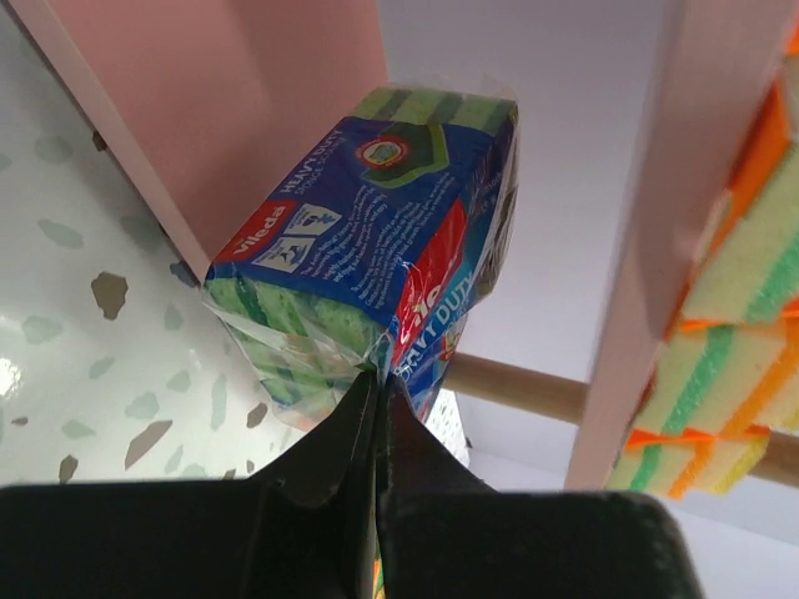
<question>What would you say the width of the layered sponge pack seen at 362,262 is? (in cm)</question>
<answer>7.9</answer>
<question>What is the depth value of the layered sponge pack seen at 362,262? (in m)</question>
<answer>0.129</answer>
